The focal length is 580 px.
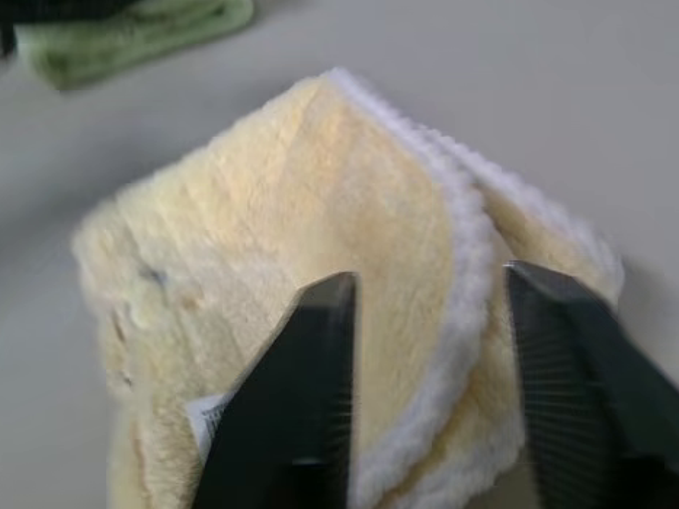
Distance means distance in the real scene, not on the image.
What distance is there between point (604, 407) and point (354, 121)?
0.496 feet

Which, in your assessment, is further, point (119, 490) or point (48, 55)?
point (48, 55)

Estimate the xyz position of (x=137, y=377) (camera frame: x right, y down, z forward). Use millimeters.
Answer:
(-60, 37, 176)

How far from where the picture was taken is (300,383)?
0.224ft

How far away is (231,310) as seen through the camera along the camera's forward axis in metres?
0.180

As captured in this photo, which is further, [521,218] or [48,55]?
[48,55]

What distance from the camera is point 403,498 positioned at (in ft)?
0.367

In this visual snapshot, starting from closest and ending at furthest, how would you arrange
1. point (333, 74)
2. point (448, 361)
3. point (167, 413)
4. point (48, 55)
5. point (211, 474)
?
point (211, 474) → point (448, 361) → point (167, 413) → point (333, 74) → point (48, 55)

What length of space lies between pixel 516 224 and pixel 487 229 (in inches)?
0.52

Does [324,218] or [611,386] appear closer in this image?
[611,386]

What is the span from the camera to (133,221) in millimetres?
227

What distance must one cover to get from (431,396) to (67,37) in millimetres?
401

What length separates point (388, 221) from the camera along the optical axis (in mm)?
163

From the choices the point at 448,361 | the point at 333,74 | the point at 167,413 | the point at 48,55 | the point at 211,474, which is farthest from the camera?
the point at 48,55

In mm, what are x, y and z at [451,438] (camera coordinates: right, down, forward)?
(23, 37, 115)

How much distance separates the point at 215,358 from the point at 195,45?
340mm

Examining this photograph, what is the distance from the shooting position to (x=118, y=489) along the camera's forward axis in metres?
0.153

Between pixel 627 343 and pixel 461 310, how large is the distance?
0.174ft

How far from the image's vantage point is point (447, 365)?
4.55 inches

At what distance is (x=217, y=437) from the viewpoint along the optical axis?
0.214 ft

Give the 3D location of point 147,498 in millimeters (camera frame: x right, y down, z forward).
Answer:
(-47, 60, 145)

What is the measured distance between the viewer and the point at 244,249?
0.202 m

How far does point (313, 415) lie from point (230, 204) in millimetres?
160
